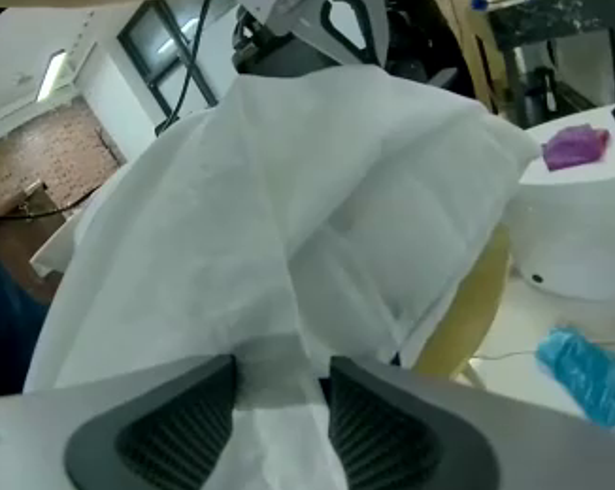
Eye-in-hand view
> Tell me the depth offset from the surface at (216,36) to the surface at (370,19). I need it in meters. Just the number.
-2.39
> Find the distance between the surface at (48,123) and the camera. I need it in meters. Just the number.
3.13
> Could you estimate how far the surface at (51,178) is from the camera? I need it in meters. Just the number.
3.23
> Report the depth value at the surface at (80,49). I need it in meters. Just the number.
2.79
